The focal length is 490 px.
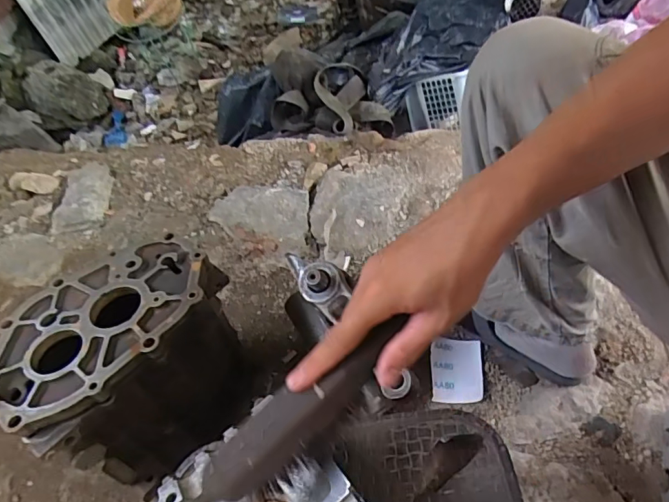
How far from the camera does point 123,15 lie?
2010 mm

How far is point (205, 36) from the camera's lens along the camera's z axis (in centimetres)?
236.8

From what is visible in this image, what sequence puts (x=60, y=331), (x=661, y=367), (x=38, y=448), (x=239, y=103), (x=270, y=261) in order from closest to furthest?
1. (x=38, y=448)
2. (x=60, y=331)
3. (x=661, y=367)
4. (x=270, y=261)
5. (x=239, y=103)

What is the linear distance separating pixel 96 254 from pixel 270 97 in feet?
1.772

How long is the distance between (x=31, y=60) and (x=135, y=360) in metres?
2.011

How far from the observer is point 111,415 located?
543 millimetres

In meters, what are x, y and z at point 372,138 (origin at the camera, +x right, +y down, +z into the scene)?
(0.080, -0.225, 1.009)

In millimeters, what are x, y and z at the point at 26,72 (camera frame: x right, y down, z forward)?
(-1192, -685, 2036)

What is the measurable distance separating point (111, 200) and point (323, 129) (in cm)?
48.9

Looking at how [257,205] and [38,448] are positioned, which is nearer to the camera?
[38,448]

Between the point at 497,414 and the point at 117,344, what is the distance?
49.7 centimetres

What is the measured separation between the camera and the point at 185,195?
39.87 inches

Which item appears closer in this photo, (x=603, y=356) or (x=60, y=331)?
(x=60, y=331)

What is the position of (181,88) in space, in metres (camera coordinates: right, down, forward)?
(-0.653, -0.688, 2.202)

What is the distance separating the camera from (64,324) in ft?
1.887

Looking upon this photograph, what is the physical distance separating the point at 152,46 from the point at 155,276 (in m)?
1.962

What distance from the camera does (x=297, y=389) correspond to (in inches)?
12.60

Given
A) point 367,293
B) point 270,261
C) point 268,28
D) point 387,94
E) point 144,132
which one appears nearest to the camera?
point 367,293

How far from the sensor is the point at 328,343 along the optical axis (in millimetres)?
319

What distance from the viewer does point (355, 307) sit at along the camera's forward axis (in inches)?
12.45

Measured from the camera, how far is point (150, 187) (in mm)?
1049

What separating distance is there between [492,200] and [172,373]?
449 millimetres

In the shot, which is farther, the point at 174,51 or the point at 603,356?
the point at 174,51
